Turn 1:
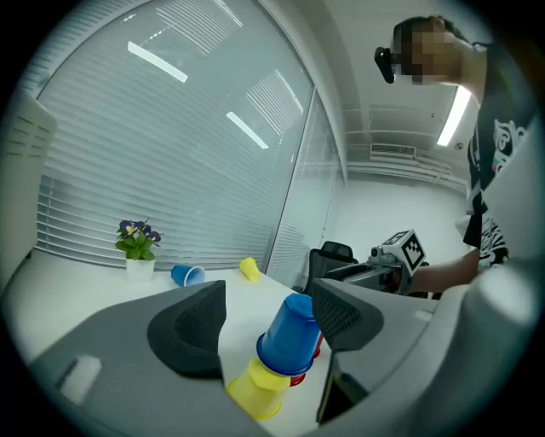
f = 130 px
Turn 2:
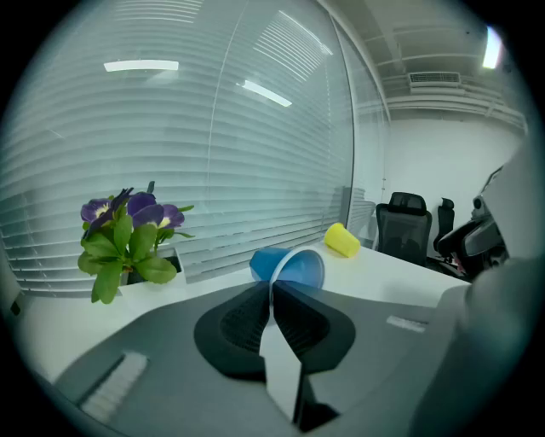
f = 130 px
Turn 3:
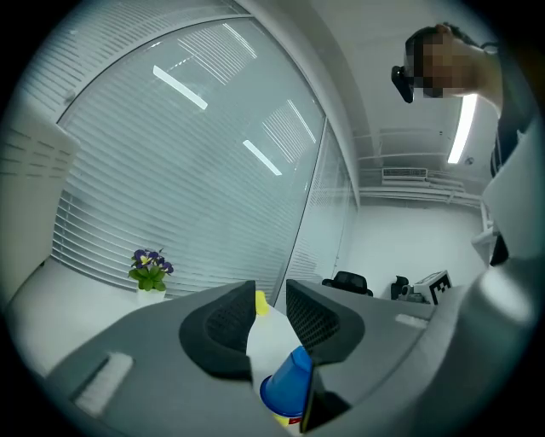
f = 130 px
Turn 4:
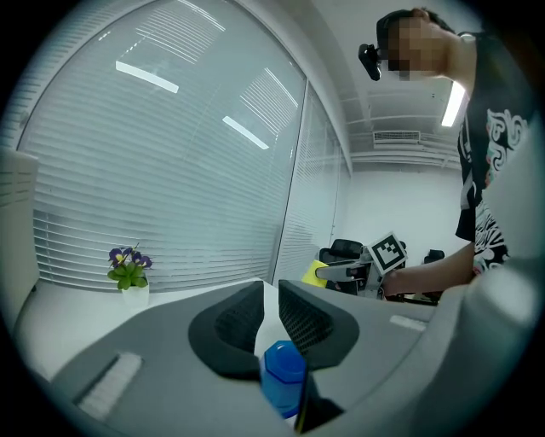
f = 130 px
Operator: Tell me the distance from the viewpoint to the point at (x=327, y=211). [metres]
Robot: Approx. 1.32m.
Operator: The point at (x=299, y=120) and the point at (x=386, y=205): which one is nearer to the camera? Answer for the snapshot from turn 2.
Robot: The point at (x=299, y=120).
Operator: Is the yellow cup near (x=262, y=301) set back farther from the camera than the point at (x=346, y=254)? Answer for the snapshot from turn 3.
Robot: No.
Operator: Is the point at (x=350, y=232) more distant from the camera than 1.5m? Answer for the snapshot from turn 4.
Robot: Yes.
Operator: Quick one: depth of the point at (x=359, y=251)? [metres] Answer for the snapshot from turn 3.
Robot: Approx. 2.27m.
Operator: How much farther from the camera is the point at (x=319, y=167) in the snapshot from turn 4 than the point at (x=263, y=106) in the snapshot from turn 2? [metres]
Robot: 0.84m.
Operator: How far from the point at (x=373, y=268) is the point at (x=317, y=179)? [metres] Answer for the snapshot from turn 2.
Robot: Approx. 0.28m.
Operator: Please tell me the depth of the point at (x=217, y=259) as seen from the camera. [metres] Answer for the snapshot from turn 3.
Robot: Approx. 0.43m.
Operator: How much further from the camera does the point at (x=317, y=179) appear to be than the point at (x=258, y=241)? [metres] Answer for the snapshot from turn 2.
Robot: Approx. 0.09m.
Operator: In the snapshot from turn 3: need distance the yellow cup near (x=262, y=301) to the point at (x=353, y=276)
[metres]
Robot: Approx. 1.05m.
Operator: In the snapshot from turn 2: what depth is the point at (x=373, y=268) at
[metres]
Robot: Approx. 0.23m.
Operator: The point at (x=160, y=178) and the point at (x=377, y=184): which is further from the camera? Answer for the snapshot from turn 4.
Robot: The point at (x=377, y=184).
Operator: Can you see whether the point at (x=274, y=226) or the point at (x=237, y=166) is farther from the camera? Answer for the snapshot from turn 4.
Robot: The point at (x=274, y=226).
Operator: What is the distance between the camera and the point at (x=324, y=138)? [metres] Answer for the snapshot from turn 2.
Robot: Approx. 0.35m.
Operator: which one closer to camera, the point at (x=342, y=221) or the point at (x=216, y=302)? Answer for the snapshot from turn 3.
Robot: The point at (x=216, y=302).
